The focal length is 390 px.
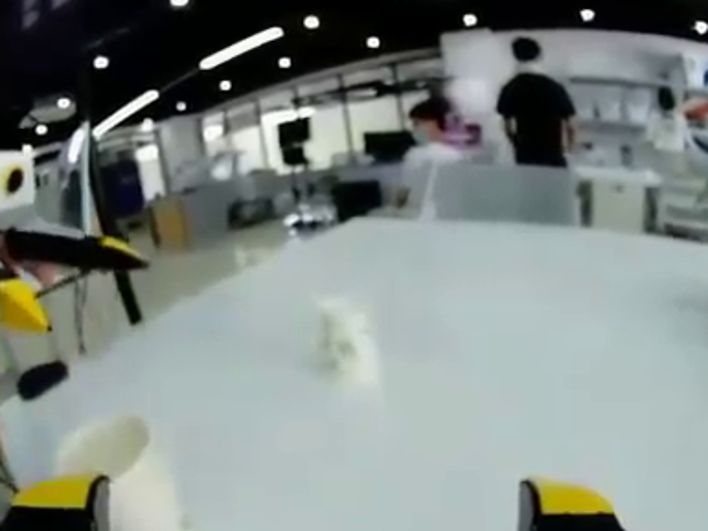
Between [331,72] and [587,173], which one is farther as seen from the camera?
[331,72]

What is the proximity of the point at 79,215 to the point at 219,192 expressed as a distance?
5.037 meters

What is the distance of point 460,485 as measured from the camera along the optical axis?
0.256 m

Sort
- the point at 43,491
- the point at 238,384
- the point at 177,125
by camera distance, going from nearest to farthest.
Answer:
the point at 43,491, the point at 238,384, the point at 177,125

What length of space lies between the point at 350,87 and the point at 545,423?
597.4 cm

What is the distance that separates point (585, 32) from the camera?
353.3 cm

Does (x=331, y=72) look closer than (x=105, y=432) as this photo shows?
No

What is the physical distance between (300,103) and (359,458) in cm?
600.0

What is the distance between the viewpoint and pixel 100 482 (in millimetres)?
79

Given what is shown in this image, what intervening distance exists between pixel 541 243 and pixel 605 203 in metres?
1.929

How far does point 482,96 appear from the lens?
9.754ft

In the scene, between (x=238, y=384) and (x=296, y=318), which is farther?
(x=296, y=318)

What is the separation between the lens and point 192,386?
42.7 cm

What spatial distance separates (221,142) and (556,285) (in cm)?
572.7

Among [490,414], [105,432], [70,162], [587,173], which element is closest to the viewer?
[105,432]

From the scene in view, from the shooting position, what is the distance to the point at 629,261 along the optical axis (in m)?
0.675

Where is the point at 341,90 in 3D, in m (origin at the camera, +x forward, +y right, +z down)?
(5.566, -0.137, -2.683)

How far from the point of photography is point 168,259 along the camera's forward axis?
181.63 inches

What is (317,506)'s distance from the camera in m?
0.251

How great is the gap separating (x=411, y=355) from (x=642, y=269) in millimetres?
558

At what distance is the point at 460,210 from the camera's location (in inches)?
45.86

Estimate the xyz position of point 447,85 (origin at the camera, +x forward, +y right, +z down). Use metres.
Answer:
(2.953, 0.803, -1.508)

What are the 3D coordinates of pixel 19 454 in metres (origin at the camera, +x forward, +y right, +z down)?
(0.289, -0.388, 0.211)
